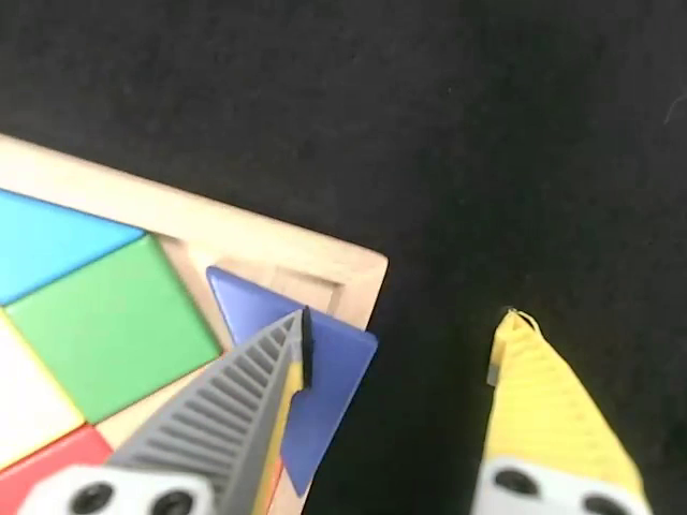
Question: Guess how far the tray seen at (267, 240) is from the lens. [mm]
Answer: ~123 mm.

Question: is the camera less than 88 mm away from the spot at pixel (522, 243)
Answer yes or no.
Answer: No.

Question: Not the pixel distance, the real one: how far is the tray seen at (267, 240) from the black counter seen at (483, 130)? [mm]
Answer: ~66 mm.

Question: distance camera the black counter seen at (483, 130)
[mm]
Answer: ~134 mm.

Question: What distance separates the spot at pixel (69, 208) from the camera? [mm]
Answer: ~111 mm.

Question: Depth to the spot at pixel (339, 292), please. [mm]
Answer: ~131 mm.

